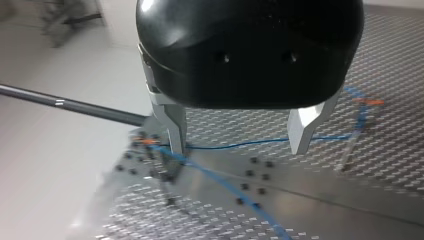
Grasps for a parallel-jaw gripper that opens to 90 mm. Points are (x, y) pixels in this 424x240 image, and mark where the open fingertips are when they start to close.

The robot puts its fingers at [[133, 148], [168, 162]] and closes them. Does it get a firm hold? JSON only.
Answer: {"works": true}

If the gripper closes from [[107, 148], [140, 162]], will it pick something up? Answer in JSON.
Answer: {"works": false, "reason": "misses"}

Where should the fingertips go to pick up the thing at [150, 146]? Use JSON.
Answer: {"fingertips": [[130, 144], [174, 163]]}

